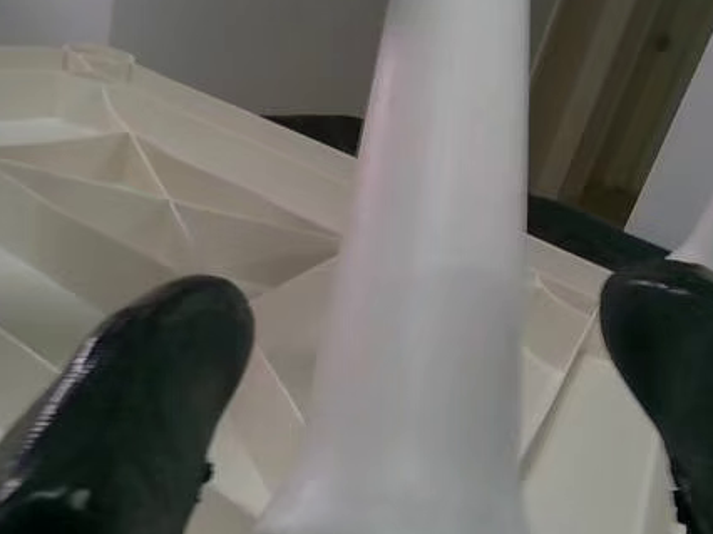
camera depth of the surface at [710, 295]: 8.0 cm.
depth of the surface at [163, 344]: 7.7 cm.
the surface at [133, 359] → the surface at [437, 461] length: 4.2 cm.
distance from camera to the surface at [133, 359]: 7.3 cm.
distance between the surface at [710, 295] and the surface at [683, 354]: 0.8 cm.
